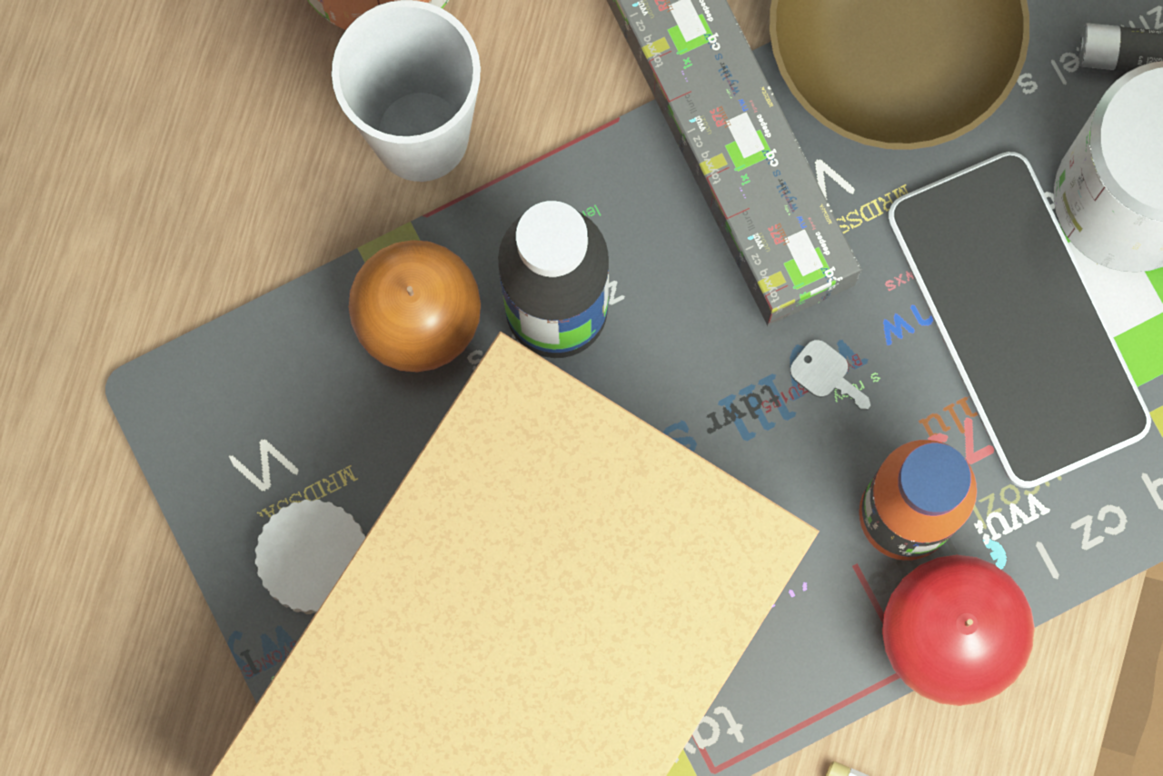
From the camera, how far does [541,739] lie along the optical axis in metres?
1.23

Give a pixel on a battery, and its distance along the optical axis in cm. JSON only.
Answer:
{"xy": [1118, 47], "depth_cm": 135.3}

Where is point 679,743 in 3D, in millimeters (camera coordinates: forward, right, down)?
(1229, 42, 154)

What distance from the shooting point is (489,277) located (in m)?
1.36

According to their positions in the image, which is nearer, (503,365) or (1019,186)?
(503,365)

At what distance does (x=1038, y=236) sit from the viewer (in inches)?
53.15

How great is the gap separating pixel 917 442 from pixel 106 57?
439 mm

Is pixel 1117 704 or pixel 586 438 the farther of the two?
pixel 1117 704

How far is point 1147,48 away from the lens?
1.35 meters

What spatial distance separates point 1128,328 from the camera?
4.431ft

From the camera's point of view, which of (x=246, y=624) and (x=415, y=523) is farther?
(x=246, y=624)

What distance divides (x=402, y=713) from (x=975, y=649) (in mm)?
256

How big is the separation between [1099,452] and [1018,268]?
0.10 meters

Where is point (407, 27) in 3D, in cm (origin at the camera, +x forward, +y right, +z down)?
(129.3, -7.9, -16.4)

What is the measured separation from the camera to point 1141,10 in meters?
1.38

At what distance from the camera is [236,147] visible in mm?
1371

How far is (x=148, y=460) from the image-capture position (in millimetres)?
1342

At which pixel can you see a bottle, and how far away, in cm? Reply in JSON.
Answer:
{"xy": [554, 280], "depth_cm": 122.1}

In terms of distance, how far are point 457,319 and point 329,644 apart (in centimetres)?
16.7
